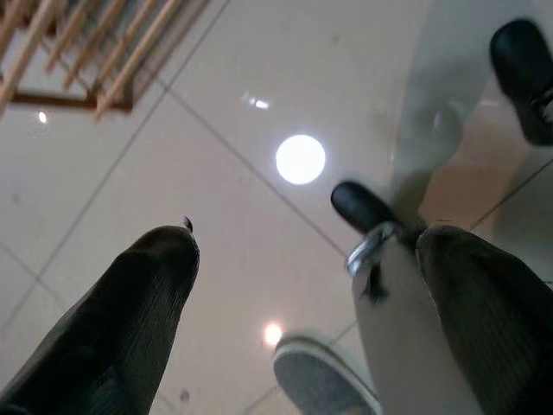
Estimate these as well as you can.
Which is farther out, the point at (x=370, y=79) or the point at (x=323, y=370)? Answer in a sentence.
In this photo, of the point at (x=370, y=79) and the point at (x=323, y=370), the more distant one is the point at (x=323, y=370).
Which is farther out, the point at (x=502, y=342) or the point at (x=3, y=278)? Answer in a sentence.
In this photo, of the point at (x=502, y=342) and the point at (x=3, y=278), the more distant one is the point at (x=3, y=278).
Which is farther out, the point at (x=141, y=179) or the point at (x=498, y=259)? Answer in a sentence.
In this photo, of the point at (x=141, y=179) and the point at (x=498, y=259), the more distant one is the point at (x=141, y=179).
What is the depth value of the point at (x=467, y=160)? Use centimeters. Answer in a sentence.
Judging by eye, the point at (x=467, y=160) is 60.5 cm from the camera.
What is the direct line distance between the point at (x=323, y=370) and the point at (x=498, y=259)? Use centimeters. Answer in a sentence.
The estimated distance from the point at (x=498, y=259) to the point at (x=323, y=370) is 70.8 cm.
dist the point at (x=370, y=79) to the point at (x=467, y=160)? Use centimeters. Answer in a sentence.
As the crow flies, the point at (x=370, y=79) to the point at (x=467, y=160) is 21.8 cm.
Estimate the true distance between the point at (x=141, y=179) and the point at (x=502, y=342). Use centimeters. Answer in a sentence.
The actual distance between the point at (x=141, y=179) and the point at (x=502, y=342) is close to 77.1 cm.
